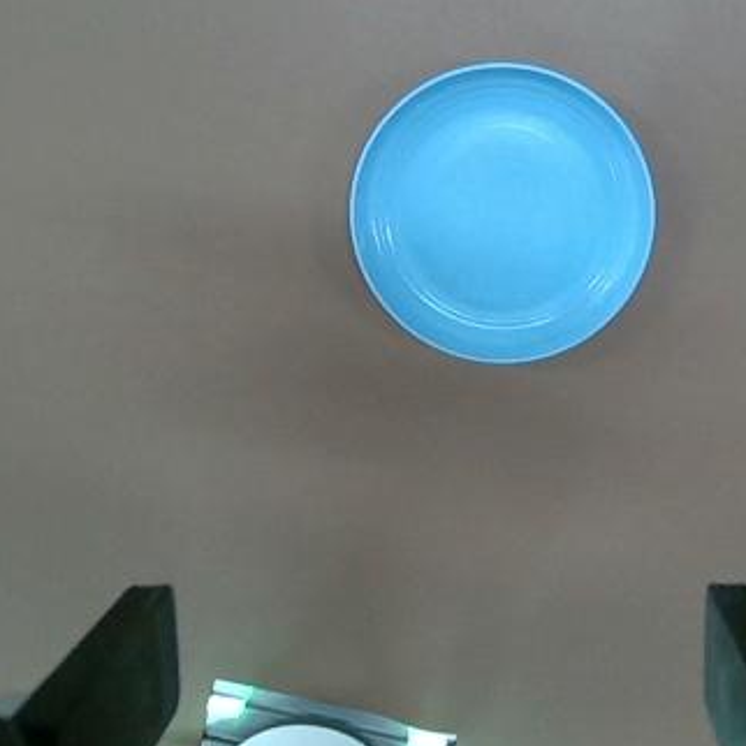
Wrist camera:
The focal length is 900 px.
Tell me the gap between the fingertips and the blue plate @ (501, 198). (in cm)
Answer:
44.5 centimeters.
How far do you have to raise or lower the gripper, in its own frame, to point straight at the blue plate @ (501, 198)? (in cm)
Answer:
Up by 6.8 centimeters.
